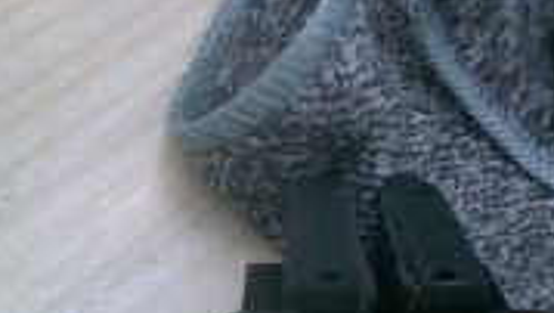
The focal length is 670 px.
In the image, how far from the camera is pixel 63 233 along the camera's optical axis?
0.109m

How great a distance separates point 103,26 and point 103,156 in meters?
0.027

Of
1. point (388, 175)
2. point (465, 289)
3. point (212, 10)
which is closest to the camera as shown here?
point (465, 289)

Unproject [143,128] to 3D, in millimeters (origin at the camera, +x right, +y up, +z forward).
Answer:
(-24, 5, 121)

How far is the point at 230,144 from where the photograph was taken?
96 millimetres

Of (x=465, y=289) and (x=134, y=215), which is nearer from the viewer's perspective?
(x=465, y=289)

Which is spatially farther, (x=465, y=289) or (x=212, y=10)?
(x=212, y=10)

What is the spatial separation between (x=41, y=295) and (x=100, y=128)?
31 mm

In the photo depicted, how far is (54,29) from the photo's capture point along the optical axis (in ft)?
0.412

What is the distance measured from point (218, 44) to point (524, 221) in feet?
0.197

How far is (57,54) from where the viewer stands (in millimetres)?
124

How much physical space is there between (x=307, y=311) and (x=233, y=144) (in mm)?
31

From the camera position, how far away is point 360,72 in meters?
0.101

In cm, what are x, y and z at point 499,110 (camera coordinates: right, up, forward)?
(4.0, 0.8, 12.0)

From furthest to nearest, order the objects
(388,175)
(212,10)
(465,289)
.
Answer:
(212,10), (388,175), (465,289)

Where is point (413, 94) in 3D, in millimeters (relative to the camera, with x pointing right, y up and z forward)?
(23, 10, 113)

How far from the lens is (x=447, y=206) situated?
8.9 centimetres

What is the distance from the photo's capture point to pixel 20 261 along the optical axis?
10.6cm

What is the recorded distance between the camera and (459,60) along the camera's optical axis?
4.73 inches

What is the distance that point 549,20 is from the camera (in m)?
0.131

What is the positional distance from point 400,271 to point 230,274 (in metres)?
0.040
